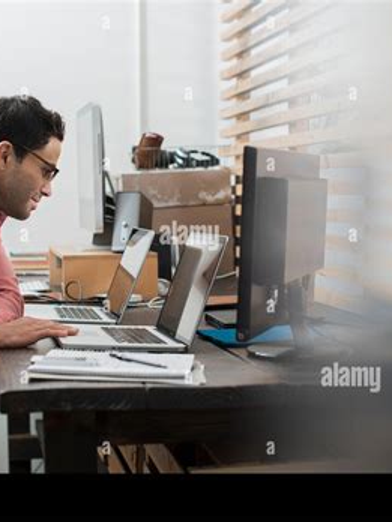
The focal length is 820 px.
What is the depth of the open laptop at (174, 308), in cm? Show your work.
Endpoints: (78, 350), (226, 236)
Real size ~ 33.5 cm
Size in pixels = sqrt((226 - 78)**2 + (350 - 236)**2) = 187 px
Distance = focal length * real size / size in pixels = 820 * 33.5 / 187 = 146.9 cm
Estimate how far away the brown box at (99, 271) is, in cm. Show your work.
Endpoints: (48, 273), (157, 273)
Real size ~ 29.5 cm
Size in pixels = 157 - 48 = 109 px
Distance = focal length * real size / size in pixels = 820 * 29.5 / 109 = 221.9 cm
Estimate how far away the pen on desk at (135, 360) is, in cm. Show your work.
Endpoints: (109, 354), (167, 368)
Real size ~ 8.7 cm
Size in pixels = sqrt((167 - 109)**2 + (368 - 354)**2) = 60 px
Distance = focal length * real size / size in pixels = 820 * 8.7 / 60 = 118.9 cm
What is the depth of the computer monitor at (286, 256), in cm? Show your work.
Endpoints: (258, 146), (250, 342)
Real size ~ 29.5 cm
Size in pixels = sqrt((258 - 250)**2 + (342 - 146)**2) = 196 px
Distance = focal length * real size / size in pixels = 820 * 29.5 / 196 = 123.4 cm
